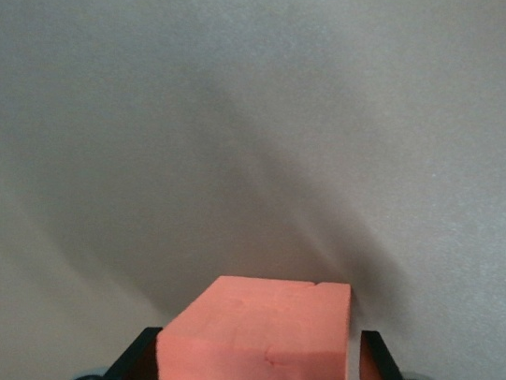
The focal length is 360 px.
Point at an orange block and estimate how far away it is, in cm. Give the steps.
Location: (252, 359)
Edges: (157, 357), (346, 357)
Span in pixels = 346 − 157 = 189 px
Physical span ≈ 5.9 cm
Distance from the camera = focal length × physical span ÷ span in pixels = 360 × 5.9 ÷ 189 = 11.2 cm
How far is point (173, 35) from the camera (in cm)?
15.7
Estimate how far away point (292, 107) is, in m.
0.152
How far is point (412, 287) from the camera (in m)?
0.154
